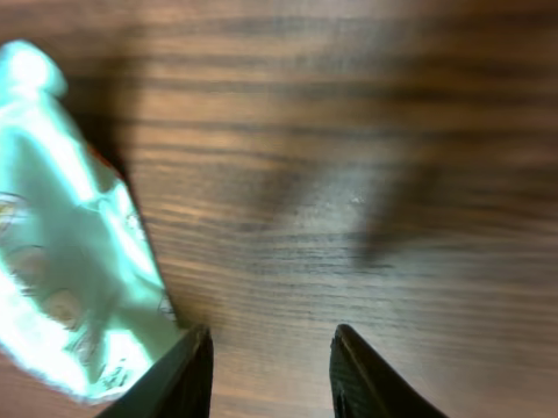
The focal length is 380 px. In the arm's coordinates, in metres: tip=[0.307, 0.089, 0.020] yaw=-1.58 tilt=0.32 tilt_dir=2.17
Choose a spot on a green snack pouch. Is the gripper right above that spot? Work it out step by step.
Green snack pouch: at (21, 224)
Spot straight below the gripper: (295, 264)
Error right in the image ≈ -0.071 m
Error up in the image ≈ 0.020 m
Image right, in the arm's axes = (cos(yaw), sin(yaw)) = (cos(-1.58), sin(-1.58)) = (-0.009, -1.000)
Image up, in the arm's axes = (-sin(yaw), cos(yaw)) = (1.000, -0.009)
Move = error right × image right + error up × image up = -0.071 × (-0.009, -1.000) + 0.020 × (1.000, -0.009) = (0.021, 0.071) m
New position = tip + move = (0.307, 0.089) + (0.021, 0.071) = (0.328, 0.160) m
Distance to move = √(0.021² + 0.071²) = 0.074 m
Lined up (within 0.02 m)? 0.074 ≥ 0.02, so no
